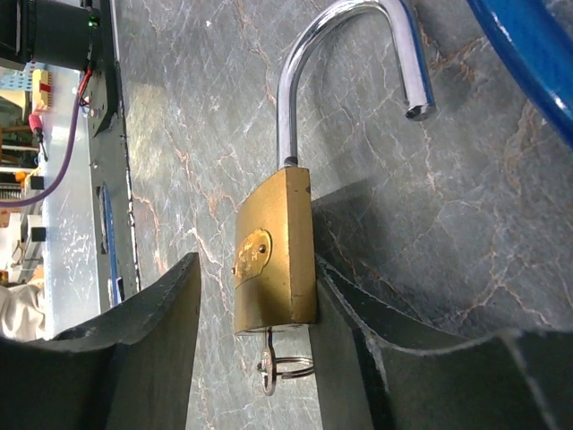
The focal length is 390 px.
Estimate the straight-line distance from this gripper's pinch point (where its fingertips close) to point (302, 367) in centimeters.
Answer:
5.0

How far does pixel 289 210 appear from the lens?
122 mm

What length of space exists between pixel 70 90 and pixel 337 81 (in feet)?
1.73

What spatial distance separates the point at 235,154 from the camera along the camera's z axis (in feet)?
0.65

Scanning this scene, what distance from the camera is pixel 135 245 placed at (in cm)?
32.1

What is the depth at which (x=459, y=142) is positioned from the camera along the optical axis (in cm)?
11.0

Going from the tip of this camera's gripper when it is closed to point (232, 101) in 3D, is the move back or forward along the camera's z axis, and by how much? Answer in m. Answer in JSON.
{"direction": "forward", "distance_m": 0.053}

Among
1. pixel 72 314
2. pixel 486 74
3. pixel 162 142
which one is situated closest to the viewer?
pixel 486 74

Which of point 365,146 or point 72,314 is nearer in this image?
point 365,146

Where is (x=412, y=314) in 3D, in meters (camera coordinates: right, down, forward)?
(0.038, 0.030, 0.121)

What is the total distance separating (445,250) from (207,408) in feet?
0.57

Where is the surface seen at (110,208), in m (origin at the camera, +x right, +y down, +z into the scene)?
(-0.175, -0.007, 0.373)

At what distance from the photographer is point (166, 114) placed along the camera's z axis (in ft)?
0.88

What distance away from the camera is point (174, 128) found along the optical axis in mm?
260

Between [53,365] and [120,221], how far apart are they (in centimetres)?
33.5

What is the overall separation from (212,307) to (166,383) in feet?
0.43

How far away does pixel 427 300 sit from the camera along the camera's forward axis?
11.7 cm

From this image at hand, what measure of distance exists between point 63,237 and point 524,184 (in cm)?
62.1

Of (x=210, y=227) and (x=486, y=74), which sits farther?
(x=210, y=227)

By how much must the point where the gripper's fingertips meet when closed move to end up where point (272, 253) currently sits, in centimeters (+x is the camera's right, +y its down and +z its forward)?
(0.8, -0.5, -2.4)

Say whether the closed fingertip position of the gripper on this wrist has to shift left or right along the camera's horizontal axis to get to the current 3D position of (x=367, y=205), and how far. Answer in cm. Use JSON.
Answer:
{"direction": "right", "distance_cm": 4.0}

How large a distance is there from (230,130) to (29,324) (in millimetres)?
1084

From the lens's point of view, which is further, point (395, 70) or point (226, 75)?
point (226, 75)

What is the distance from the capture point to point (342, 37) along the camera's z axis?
0.14 m

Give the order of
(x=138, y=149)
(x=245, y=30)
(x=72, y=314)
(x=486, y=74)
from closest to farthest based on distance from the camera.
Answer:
(x=486, y=74)
(x=245, y=30)
(x=138, y=149)
(x=72, y=314)

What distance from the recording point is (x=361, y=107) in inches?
5.38

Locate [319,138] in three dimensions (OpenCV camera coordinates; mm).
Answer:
(12, -30, 152)
